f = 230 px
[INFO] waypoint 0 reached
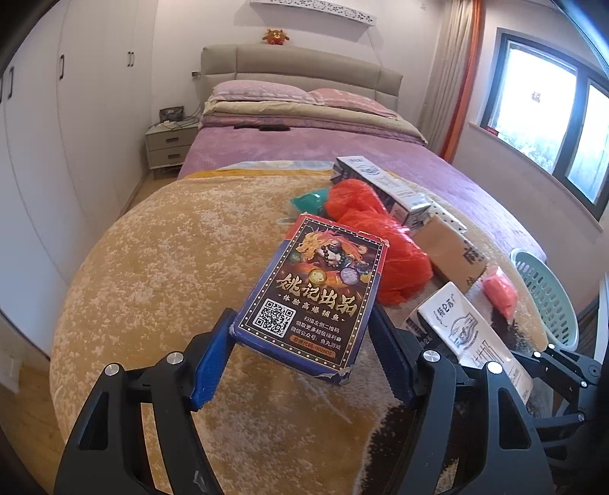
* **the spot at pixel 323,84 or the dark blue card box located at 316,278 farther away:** the spot at pixel 323,84
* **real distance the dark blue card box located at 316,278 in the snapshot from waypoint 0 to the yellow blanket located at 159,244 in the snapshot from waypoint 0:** 167 millimeters
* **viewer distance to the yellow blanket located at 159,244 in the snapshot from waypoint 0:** 196 millimeters
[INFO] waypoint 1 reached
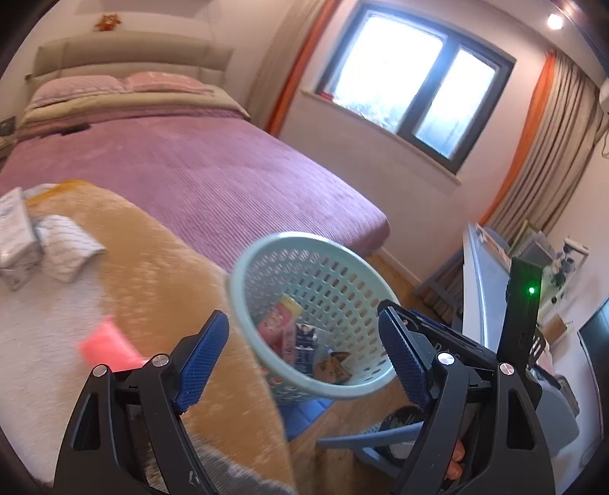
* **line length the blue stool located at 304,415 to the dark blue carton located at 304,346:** 175 millimeters
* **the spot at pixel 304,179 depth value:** 1067 millimeters
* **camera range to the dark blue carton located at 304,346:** 365 millimeters
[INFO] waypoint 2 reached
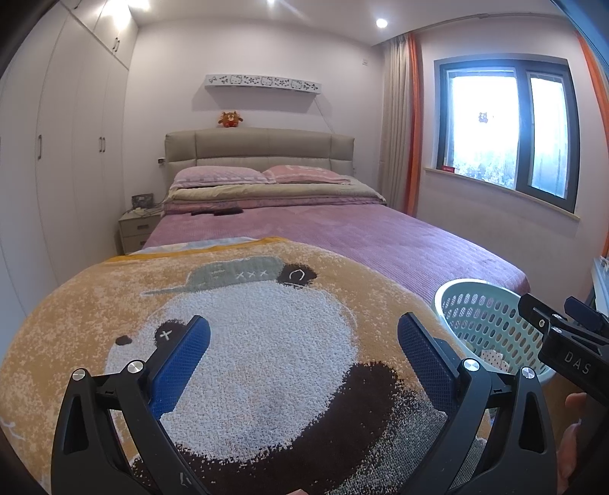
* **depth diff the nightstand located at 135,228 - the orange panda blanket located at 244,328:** 1411 millimeters
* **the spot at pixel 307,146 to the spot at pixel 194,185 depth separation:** 709 millimeters
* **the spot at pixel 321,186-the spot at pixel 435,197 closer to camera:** the spot at pixel 321,186
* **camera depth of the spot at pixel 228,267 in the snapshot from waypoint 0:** 196 millimeters
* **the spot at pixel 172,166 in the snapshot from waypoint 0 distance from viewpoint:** 1668 millimeters
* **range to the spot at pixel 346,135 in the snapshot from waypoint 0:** 1319 millimeters
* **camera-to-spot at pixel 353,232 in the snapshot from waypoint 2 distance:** 1158 millimeters
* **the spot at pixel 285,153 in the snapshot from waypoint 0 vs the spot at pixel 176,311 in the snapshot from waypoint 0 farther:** the spot at pixel 285,153 in the snapshot from waypoint 0
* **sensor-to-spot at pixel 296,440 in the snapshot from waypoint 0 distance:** 110 millimeters
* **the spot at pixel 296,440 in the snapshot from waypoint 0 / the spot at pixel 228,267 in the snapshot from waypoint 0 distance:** 147 millimeters
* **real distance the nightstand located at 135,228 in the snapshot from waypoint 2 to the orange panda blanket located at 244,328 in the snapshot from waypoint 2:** 2010 millimeters
